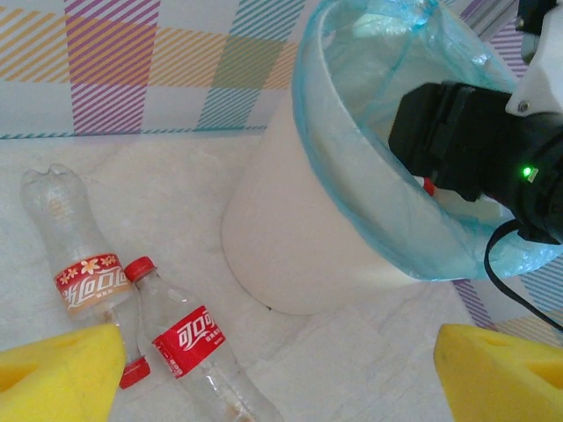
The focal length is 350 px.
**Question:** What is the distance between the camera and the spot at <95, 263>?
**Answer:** 33.8 centimetres

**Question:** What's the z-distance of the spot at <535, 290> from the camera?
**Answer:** 58.7 centimetres

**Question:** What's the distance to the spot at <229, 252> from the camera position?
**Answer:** 45.2 centimetres

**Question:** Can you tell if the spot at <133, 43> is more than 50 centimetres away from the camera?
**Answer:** No

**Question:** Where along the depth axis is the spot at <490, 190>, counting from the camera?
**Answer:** 20.3 centimetres

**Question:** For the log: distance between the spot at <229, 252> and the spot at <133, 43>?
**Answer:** 27.2 centimetres

